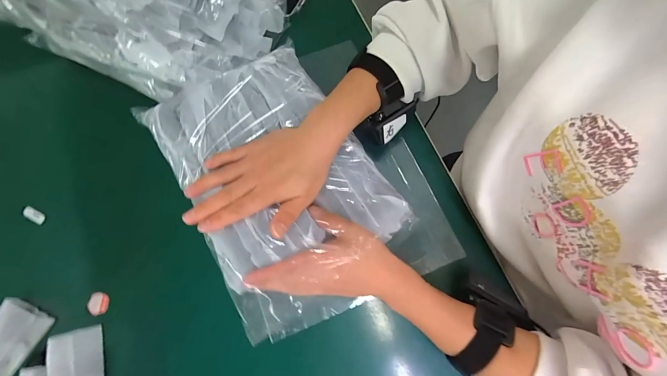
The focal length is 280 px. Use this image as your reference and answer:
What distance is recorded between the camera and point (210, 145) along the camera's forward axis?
320 mm

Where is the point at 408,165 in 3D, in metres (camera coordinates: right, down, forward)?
(0.109, -0.033, 0.415)

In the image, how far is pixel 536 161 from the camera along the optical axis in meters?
0.24

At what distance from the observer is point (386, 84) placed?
304 mm

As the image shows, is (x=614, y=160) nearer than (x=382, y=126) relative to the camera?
Yes

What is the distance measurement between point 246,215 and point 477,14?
283mm

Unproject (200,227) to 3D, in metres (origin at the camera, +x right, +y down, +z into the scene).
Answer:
(-0.136, 0.040, 0.290)

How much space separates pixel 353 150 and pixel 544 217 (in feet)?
0.67

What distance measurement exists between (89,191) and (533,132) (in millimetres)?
511

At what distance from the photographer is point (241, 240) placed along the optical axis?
0.30 m

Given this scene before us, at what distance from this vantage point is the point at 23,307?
0.32 meters

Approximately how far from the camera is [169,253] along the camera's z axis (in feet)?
1.30

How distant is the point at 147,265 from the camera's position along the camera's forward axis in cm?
38.0

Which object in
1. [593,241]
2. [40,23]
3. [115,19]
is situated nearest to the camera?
[593,241]

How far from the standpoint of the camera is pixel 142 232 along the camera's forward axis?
0.39 meters

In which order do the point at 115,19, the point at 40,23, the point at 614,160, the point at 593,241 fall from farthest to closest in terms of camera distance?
the point at 40,23
the point at 115,19
the point at 593,241
the point at 614,160

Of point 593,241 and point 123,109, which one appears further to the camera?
point 123,109

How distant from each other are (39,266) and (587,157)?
22.45 inches

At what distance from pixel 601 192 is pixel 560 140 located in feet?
0.15

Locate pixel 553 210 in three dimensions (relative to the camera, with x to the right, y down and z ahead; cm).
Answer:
(18.6, 1.9, 24.0)

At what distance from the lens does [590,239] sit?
215 millimetres

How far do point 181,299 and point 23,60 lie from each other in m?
0.49

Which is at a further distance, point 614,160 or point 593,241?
point 593,241
